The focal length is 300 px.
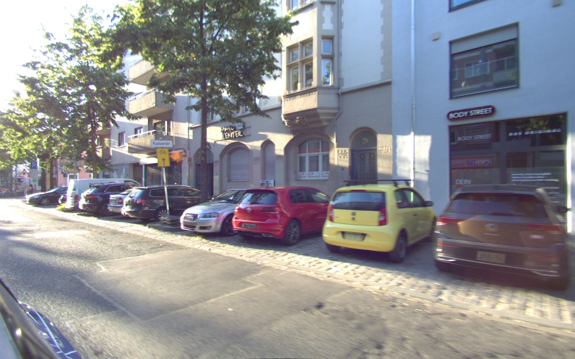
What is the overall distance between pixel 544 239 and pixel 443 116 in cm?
757

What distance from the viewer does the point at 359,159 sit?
1286cm

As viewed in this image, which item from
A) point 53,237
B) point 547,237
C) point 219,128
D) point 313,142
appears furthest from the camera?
point 219,128

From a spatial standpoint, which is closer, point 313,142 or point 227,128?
point 313,142

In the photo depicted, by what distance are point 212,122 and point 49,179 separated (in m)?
19.6

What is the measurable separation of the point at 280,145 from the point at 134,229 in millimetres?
7875

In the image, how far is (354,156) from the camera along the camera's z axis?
12891 millimetres

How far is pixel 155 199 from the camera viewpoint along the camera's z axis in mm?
11822

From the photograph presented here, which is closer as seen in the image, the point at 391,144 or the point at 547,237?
the point at 547,237

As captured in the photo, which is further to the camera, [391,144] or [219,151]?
[219,151]

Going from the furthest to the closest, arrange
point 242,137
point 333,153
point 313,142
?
point 242,137, point 313,142, point 333,153

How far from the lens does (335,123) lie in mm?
13275

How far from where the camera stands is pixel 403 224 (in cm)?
557

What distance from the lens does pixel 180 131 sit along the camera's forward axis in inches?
866

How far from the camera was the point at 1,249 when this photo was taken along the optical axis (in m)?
7.09

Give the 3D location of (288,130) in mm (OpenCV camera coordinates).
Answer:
(281, -2360, 15063)

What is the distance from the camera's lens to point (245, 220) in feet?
24.3

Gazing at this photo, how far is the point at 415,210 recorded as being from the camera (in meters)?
6.04

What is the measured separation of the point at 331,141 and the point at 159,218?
26.3 feet

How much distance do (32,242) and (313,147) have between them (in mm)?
11324

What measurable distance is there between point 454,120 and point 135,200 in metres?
11.9

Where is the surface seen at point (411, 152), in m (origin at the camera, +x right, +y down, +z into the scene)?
(4.81, -0.94, 11.19)

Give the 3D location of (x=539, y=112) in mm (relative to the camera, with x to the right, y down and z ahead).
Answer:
(7577, -1890, 8830)
